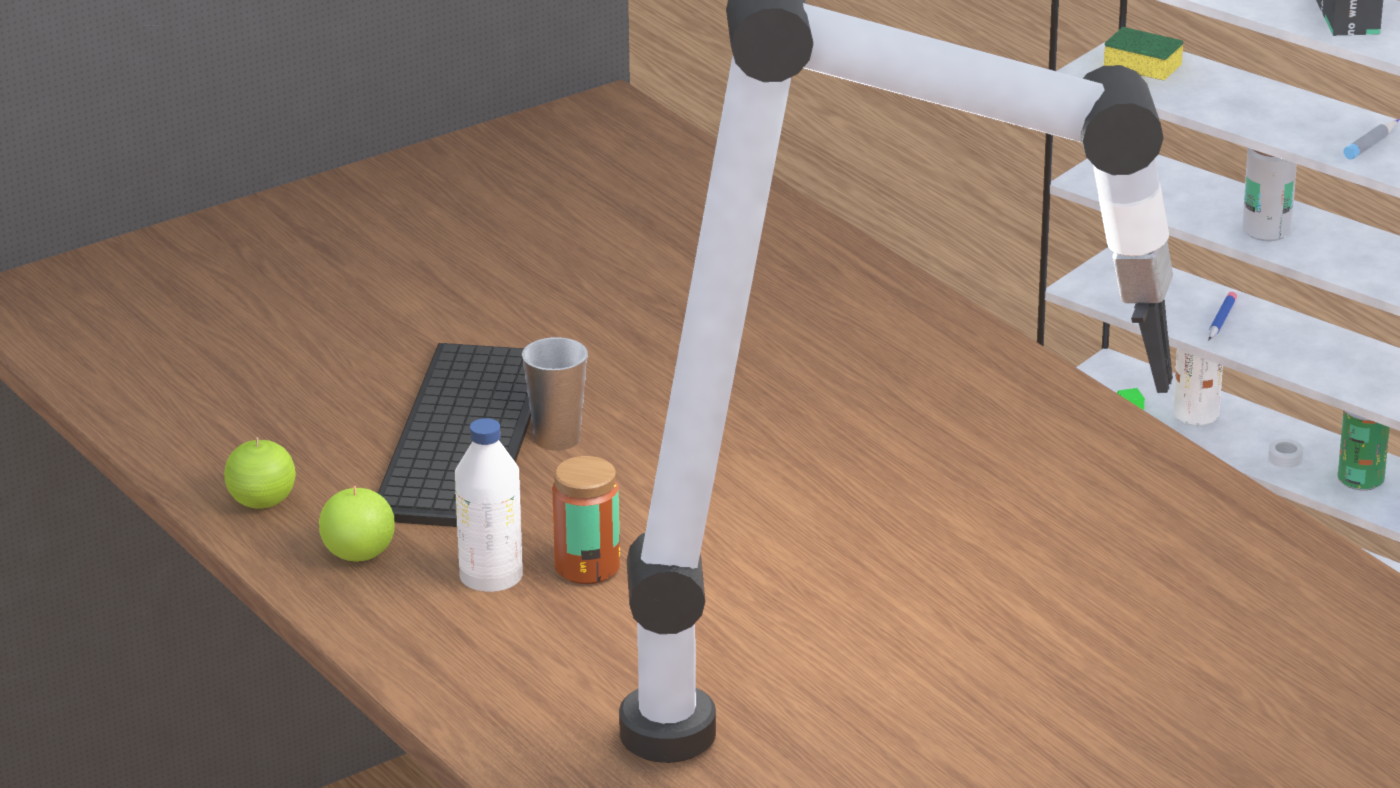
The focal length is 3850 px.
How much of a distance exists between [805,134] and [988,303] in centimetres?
67.7

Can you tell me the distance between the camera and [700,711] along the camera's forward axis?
12.060 ft

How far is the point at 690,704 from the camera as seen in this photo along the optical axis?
3.664 metres

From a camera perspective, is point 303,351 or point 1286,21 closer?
point 303,351

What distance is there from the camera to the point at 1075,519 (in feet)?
13.221

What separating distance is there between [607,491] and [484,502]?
125 mm

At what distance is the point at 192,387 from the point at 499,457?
0.556 metres

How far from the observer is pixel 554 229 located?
4.591 metres

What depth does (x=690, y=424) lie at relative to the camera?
3.494 metres

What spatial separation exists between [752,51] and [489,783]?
78.4cm

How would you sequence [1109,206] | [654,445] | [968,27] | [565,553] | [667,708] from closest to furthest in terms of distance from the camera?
[1109,206] < [667,708] < [565,553] < [654,445] < [968,27]

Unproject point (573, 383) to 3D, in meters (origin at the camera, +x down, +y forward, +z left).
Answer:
(-0.011, 4.112, 0.135)

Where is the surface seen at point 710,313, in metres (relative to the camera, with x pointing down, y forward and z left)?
(-0.072, 3.437, -0.009)

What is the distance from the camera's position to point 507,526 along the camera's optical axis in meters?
3.888

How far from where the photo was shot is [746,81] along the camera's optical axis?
3324 millimetres

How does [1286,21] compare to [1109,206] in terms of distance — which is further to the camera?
[1286,21]

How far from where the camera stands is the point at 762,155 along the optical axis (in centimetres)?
336.0
